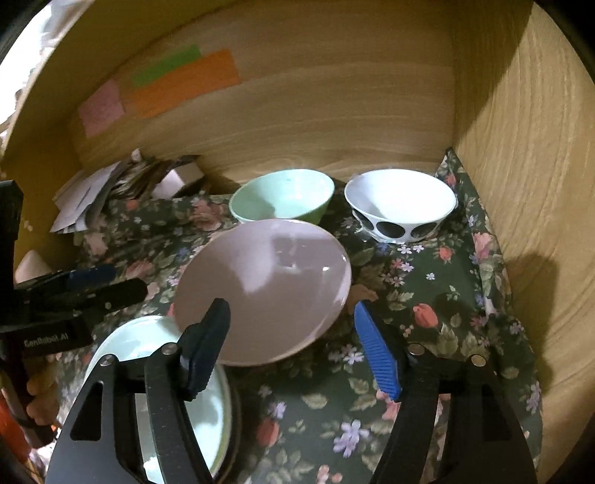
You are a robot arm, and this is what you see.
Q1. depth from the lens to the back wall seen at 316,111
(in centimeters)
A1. Roughly 29.0 centimetres.

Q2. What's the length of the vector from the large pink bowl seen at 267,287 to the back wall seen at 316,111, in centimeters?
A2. Around 25.1 centimetres.

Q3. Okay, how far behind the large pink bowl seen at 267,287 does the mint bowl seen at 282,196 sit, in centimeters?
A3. 12.7 centimetres, approximately.

